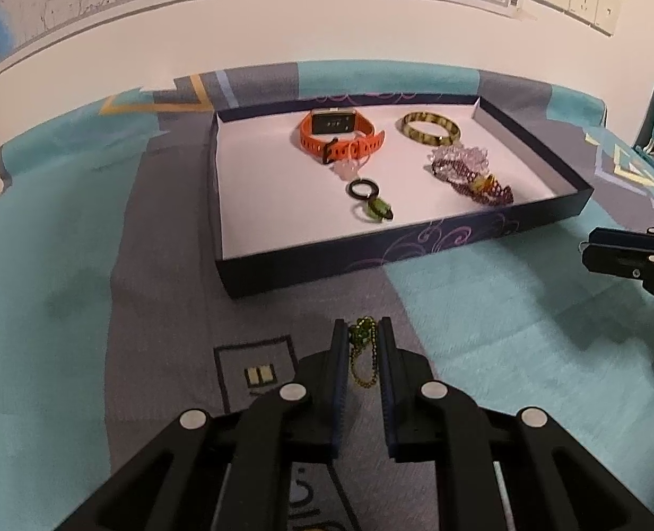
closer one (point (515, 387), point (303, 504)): point (303, 504)
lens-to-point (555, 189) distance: 0.247 m
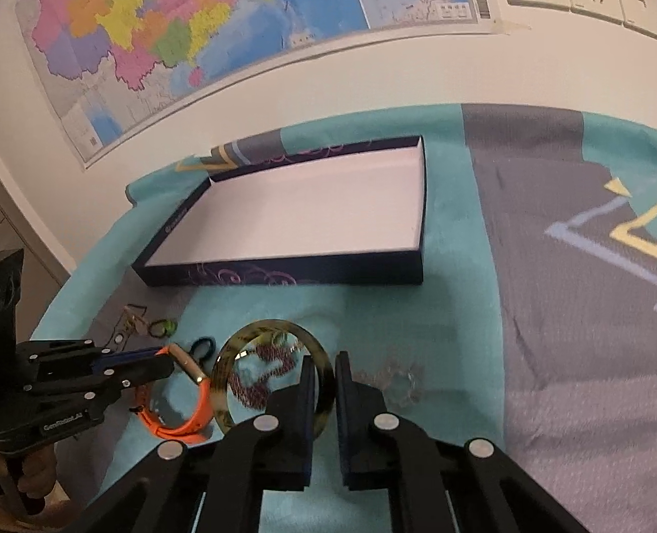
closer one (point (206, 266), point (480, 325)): point (480, 325)
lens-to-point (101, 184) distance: 0.643 m
